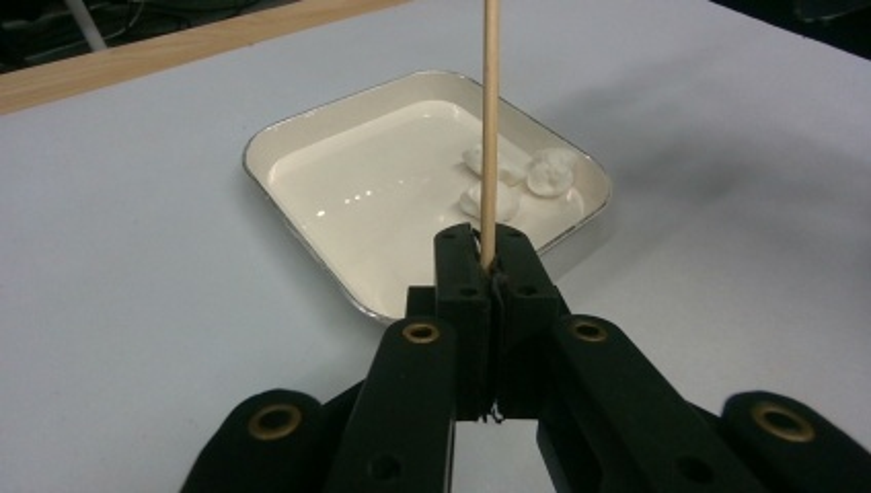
From the image, the width of the marshmallow @ <549, 179> is estimated at 23 millimeters.
From the viewpoint of this photo, the thin wooden skewer is 93 millimeters away.
Measured in 3D, the distance from the tray @ <354, 165> to the thin wooden skewer @ <487, 243> is 174 millimeters.
